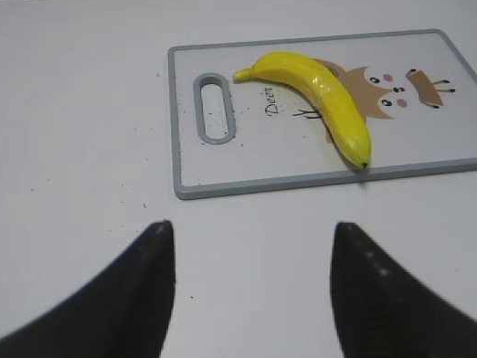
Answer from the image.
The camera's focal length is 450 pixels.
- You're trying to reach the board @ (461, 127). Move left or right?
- right
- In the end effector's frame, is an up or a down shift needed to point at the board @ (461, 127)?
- down
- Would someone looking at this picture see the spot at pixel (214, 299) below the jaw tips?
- yes
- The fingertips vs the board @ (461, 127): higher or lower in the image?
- lower
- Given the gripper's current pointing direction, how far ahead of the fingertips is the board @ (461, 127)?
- 14.1 inches
